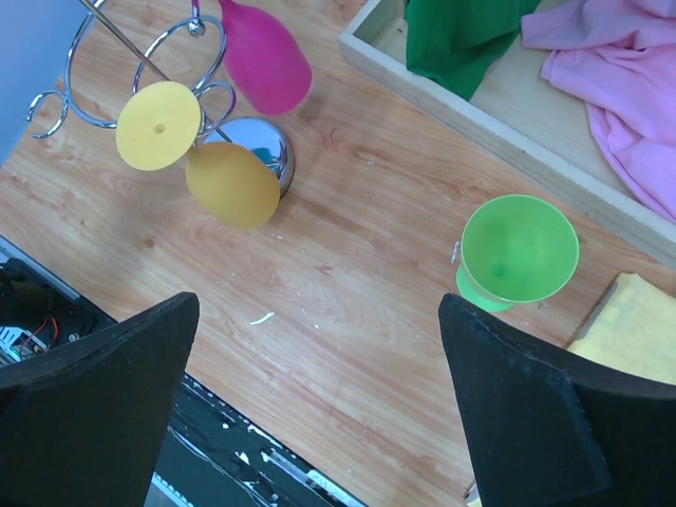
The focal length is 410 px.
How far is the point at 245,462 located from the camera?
485mm

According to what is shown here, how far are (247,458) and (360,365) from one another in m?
0.175

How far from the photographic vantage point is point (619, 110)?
440 mm

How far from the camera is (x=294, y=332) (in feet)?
1.659

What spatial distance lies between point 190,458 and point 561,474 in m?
0.525

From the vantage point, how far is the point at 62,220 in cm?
63.4

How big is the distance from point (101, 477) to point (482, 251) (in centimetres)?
36.1

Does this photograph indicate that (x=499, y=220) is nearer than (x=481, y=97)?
Yes

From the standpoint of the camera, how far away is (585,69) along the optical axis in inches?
18.10

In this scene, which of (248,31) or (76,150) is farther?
(76,150)

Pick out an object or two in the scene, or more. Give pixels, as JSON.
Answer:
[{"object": "green glass", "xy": [518, 252]}]

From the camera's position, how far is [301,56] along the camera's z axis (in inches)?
17.14

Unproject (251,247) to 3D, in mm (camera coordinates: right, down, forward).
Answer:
(-110, -4, 545)

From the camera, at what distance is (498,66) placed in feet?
1.682

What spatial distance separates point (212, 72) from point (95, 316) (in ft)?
1.363

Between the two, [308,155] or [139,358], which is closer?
[139,358]

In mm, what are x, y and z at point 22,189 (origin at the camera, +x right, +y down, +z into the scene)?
(-514, -101, 669)

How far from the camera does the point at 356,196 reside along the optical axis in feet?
1.724
